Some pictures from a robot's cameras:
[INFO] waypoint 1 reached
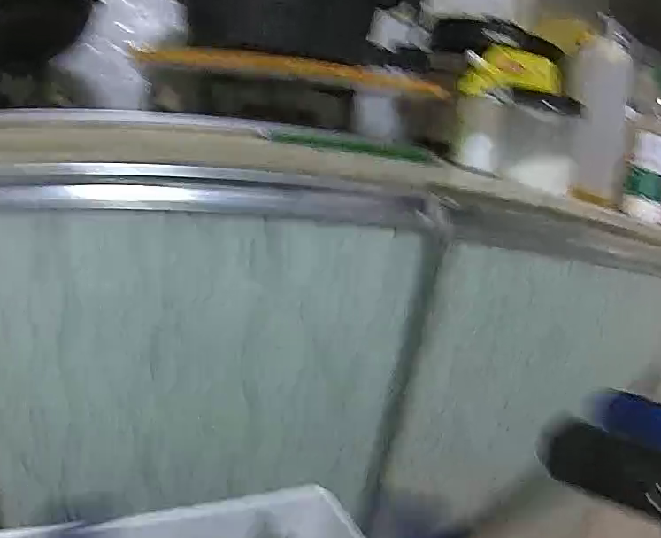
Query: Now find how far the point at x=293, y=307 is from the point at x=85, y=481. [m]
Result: 0.292
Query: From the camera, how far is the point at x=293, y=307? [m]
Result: 0.518
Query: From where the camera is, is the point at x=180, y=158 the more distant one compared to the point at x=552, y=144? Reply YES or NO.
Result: NO
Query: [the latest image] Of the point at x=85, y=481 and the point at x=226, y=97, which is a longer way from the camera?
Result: point at x=226, y=97
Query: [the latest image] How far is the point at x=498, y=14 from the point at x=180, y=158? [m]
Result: 0.946
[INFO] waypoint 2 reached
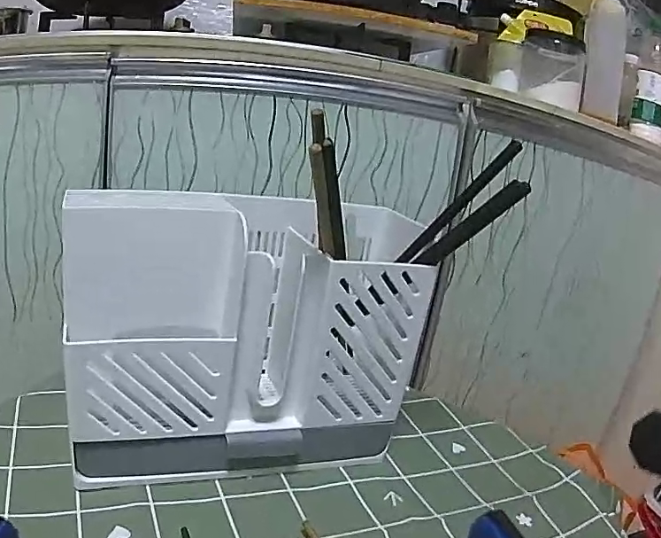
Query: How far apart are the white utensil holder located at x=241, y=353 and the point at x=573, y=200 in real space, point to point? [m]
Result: 0.604
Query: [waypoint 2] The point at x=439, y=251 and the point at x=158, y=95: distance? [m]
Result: 0.426
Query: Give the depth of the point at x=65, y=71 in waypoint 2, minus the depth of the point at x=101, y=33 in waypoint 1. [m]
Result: -0.305
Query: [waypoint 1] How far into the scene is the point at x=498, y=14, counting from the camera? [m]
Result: 1.085
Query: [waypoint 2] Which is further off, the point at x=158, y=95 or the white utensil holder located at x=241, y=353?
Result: point at x=158, y=95
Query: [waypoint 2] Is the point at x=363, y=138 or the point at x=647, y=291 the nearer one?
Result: point at x=363, y=138
